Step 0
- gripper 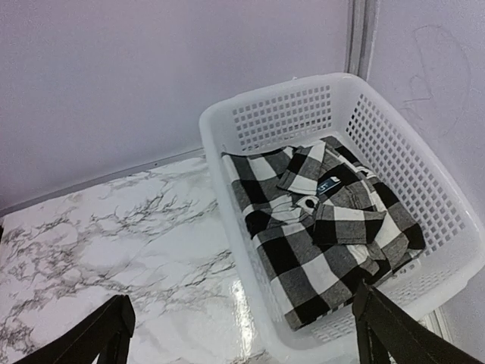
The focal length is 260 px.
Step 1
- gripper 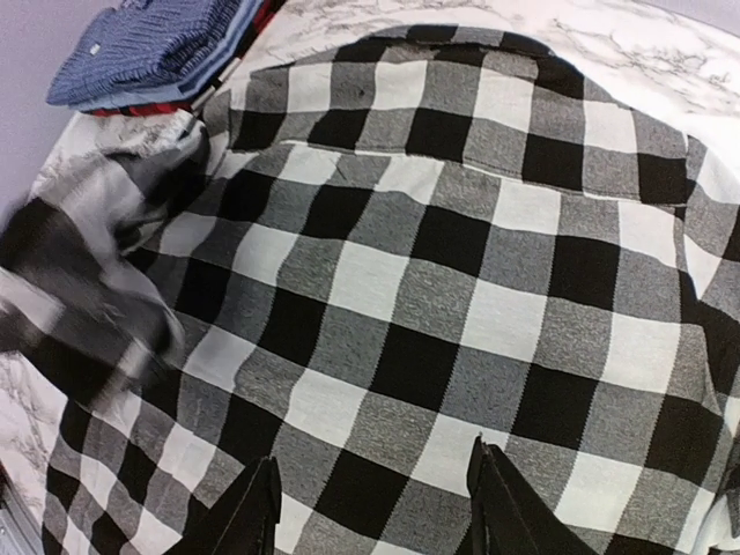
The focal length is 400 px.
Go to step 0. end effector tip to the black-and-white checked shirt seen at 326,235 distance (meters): 0.23
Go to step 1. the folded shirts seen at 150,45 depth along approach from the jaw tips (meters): 0.31
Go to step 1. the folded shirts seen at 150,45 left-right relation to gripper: left
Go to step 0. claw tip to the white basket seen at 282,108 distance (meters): 0.35
